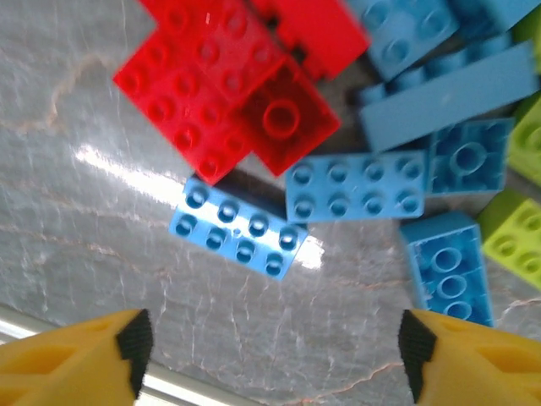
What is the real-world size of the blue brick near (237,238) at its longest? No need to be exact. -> The span of the blue brick near (237,238) along its longest direction is 0.06 meters.
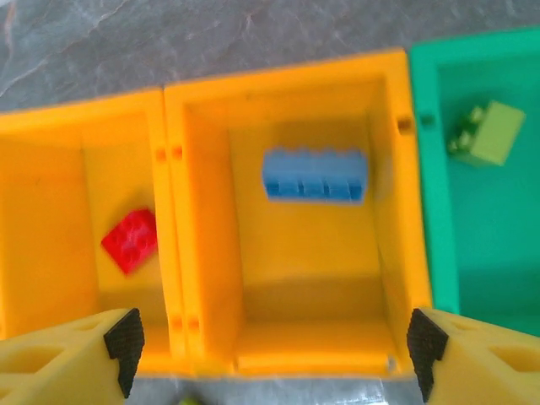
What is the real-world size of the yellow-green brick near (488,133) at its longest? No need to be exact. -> The span of the yellow-green brick near (488,133) along its longest direction is 0.03 meters.
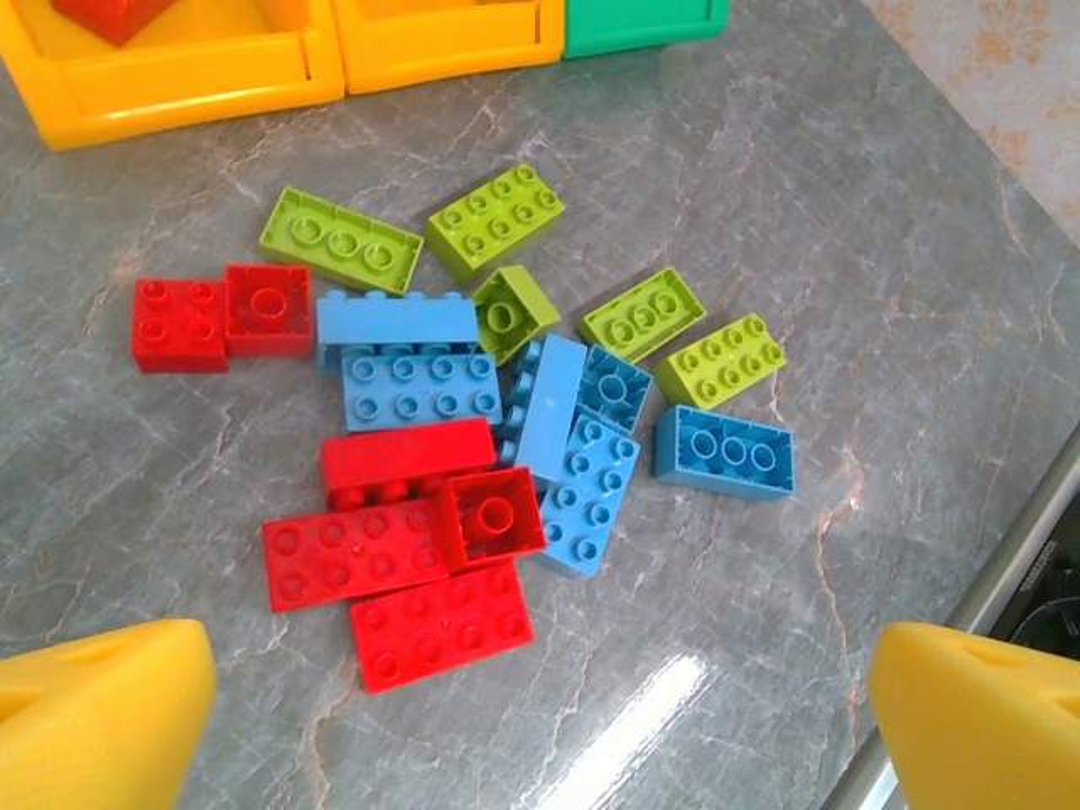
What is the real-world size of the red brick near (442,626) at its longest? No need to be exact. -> The span of the red brick near (442,626) along its longest direction is 0.06 meters.
